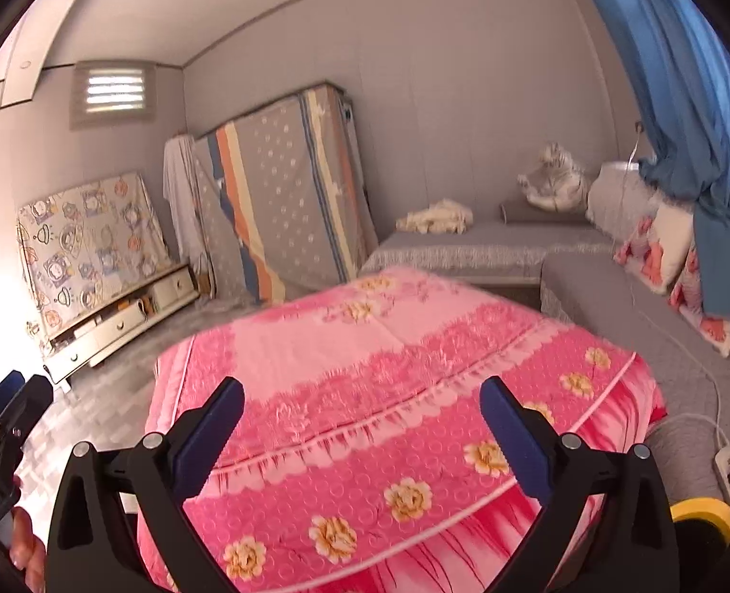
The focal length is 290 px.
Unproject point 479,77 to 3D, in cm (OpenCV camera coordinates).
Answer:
(90.1, -171.9, 169.2)

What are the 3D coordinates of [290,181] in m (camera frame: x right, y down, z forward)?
(-0.554, -0.858, 2.020)

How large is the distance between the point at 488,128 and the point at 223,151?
2178 mm

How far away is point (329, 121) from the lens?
176.6 cm

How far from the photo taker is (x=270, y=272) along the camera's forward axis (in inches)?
93.42

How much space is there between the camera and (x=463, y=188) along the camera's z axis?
6.973 ft

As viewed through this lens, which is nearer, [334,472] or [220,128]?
[334,472]

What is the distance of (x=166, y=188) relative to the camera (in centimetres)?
244.2

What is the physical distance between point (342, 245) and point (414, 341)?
1675 mm

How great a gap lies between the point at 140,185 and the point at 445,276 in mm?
2988

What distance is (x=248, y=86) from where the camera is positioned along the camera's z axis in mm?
2242

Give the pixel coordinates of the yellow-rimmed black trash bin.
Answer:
(701, 512)

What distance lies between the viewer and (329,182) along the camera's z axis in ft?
6.360

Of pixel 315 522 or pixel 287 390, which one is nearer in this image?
pixel 315 522

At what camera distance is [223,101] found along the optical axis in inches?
93.45

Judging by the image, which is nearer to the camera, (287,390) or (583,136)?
(287,390)

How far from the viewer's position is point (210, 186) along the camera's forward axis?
2259mm

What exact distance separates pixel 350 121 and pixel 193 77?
2.316 m
